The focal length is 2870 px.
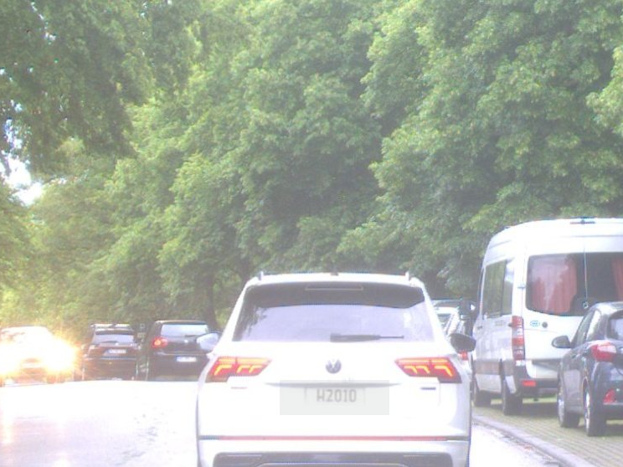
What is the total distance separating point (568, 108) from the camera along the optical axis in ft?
196

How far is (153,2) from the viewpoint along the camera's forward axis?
42.0 metres

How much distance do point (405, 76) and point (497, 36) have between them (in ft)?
32.9

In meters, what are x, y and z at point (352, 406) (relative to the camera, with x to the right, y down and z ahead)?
(0.25, 1.07, 17.83)

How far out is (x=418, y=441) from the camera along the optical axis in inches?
701

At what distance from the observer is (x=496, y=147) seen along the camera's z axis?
201 feet

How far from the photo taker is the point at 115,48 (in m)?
41.8

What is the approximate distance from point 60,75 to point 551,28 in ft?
72.8

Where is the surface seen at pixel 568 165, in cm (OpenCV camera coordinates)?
(540, -143, 6022)

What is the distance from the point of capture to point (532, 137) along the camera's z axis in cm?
6020

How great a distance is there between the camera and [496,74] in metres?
61.6

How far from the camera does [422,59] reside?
229 ft

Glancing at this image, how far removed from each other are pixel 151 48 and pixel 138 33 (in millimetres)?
375

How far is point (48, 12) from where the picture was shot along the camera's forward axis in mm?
41937

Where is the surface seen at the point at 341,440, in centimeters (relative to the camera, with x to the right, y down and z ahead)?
(18, 128, 1777)
